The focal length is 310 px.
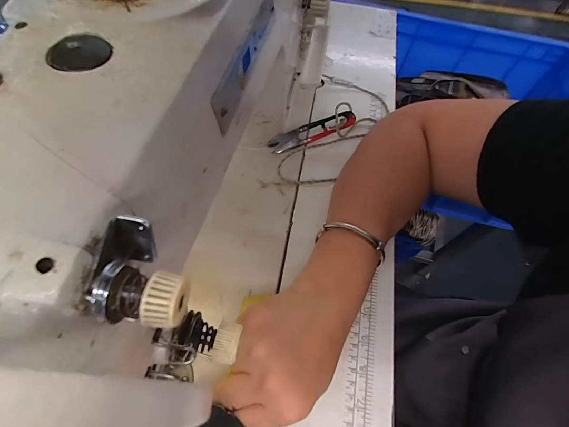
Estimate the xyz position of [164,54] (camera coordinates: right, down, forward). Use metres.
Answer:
(-0.046, -0.062, 0.121)

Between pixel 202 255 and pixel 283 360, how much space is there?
14.7 centimetres

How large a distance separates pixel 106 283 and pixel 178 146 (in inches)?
2.34

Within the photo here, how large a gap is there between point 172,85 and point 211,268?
218mm

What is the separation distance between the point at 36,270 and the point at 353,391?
26.1 centimetres

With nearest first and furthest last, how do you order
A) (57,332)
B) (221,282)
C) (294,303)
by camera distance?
(57,332) < (294,303) < (221,282)

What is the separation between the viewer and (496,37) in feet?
2.14

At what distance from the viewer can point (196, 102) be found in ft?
0.43

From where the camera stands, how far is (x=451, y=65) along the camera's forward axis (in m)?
0.70

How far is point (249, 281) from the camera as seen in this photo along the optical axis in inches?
12.11

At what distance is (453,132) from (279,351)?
244 mm

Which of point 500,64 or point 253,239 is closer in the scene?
point 253,239

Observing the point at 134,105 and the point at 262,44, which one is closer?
the point at 134,105

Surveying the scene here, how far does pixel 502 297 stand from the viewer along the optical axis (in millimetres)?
982

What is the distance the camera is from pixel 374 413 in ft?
0.85

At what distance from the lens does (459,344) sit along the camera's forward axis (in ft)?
1.30

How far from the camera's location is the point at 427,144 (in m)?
0.30

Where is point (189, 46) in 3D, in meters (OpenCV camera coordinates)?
(-0.039, -0.069, 0.129)

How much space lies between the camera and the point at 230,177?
352 millimetres

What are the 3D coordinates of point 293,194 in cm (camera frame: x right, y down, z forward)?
(1.0, -2.1, 35.4)

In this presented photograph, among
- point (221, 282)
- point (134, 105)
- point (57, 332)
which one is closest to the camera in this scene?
point (57, 332)

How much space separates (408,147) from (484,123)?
0.06 meters
